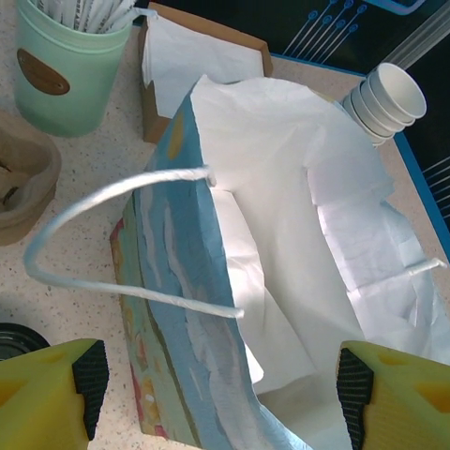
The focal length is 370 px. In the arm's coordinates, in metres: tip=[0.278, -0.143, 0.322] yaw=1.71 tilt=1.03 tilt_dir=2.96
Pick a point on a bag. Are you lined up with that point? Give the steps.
Bag: at (292, 164)
Spot straight below the gripper: (65, 396)
Error right in the picture ≈ 0.117 m
Error up in the picture ≈ 0.166 m
Picture right, in the arm's axes = (cos(yaw), sin(yaw)) = (cos(1.71), sin(1.71)) = (-0.139, 0.990)
Picture up, in the arm's axes = (-sin(yaw), cos(yaw)) = (-0.990, -0.139)
Move = error right * picture right + error up * picture up = 0.117 * (-0.139, 0.990) + 0.166 * (-0.990, -0.139) = (-0.181, 0.093) m
Goal = tip + move = (0.278, -0.143) + (-0.181, 0.093) = (0.097, -0.050) m
Distance to move = sqrt((-0.181)^2 + 0.093^2) = 0.203 m
Lined up (within 0.02 m)? 0.203 >= 0.02, so no
